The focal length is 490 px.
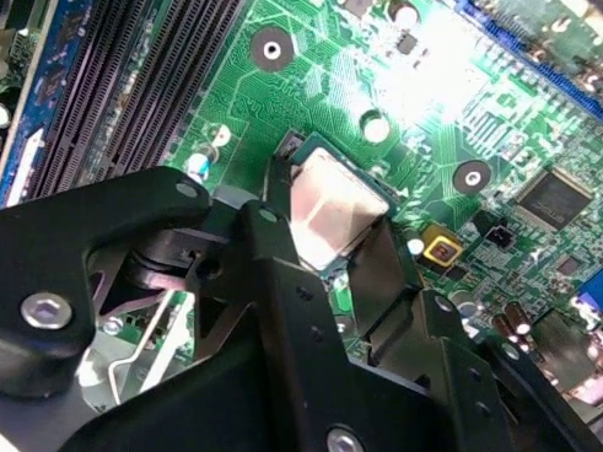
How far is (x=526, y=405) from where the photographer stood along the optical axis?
0.113 meters

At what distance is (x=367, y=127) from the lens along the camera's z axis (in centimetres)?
14.7

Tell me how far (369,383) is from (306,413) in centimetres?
2.4

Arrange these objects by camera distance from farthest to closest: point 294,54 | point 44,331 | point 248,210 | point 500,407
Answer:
1. point 294,54
2. point 248,210
3. point 500,407
4. point 44,331

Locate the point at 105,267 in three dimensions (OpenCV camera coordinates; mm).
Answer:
(-38, 8, 93)

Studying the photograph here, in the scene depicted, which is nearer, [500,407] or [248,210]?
[500,407]

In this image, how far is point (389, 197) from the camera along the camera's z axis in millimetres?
158

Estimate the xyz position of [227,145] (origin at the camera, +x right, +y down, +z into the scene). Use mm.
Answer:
(-23, -25, 151)

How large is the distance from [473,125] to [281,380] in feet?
0.365

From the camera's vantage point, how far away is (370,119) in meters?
0.147

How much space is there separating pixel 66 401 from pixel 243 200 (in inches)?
2.87

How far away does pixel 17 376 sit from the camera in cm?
6.0

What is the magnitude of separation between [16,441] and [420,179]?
0.133 metres

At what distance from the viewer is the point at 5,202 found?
5.04 inches

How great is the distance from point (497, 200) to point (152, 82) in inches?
4.55

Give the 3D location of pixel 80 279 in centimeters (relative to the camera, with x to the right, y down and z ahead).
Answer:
(-3.4, 0.8, 7.2)

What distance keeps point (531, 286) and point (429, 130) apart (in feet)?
0.257

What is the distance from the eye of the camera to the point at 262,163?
15.4cm

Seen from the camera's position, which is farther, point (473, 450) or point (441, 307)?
point (441, 307)

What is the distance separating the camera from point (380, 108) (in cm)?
14.7

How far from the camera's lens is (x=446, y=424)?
0.267 ft

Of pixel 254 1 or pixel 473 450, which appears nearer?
pixel 473 450

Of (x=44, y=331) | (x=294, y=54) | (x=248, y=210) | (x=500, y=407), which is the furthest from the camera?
(x=294, y=54)
